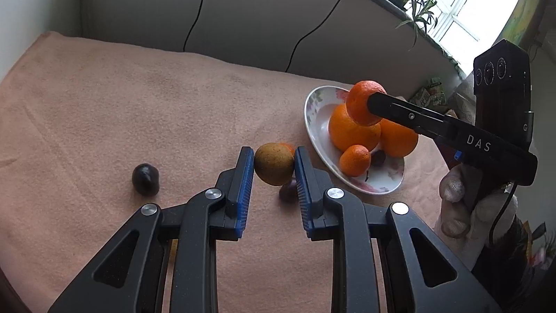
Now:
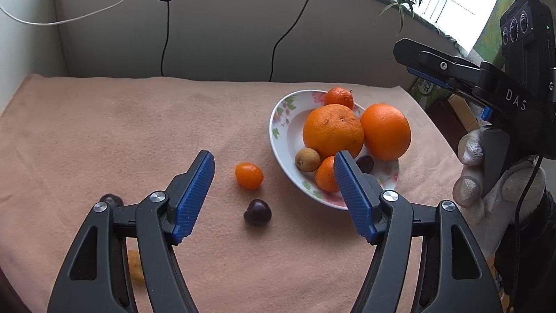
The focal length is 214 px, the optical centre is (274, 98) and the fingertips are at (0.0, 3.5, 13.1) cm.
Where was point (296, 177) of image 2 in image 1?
[327, 161]
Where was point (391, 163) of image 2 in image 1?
[398, 160]
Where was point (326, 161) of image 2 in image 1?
[351, 148]
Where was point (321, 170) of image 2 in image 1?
[346, 156]
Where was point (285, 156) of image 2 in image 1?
[317, 142]
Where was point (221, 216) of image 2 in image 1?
[258, 192]
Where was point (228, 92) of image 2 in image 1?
[259, 77]
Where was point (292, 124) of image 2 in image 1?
[319, 114]
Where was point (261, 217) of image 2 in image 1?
[295, 194]
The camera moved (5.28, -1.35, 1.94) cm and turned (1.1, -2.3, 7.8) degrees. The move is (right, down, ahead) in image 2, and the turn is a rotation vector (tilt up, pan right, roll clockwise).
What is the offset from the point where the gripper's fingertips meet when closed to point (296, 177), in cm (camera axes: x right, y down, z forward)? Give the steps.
In image 1: (327, 161)
Lens distortion: small
Corrected for the turn = (327, 161) rotated by (-1.1, 2.3, -7.8) degrees = (345, 158)
Shift in x = 345 - 296 = 49 px
Pixels from centre = 345 - 274 = 71 px
Depth = (focal length * move right - pixels from centre * move ahead) / shift = (214 * 5.28 - 71 * 1.94) / 49 = (1129.92 - 137.74) / 49 = 992.18 / 49 = 20.2 cm
Right of the camera: about 2.2 cm
Down from the camera: about 7.9 cm
From the fingertips = (right, down, depth) - fingertips = (2.2, 7.9, 20.2) - (0.0, 3.5, 13.1) = (2.2, 4.4, 7.1) cm
Is that point where the fingertips would close? no
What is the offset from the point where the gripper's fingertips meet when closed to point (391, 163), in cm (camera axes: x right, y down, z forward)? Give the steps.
In image 1: (398, 160)
Lens distortion: too large to triangulate
Depth: about 24.0 cm
Right of the camera: about 15.4 cm
Down from the camera: about 8.5 cm
From the fingertips = (right, down, depth) - fingertips = (15.4, 8.5, 24.0) - (0.0, 3.5, 13.1) = (15.4, 5.0, 10.9) cm
Is that point where the fingertips would close? no
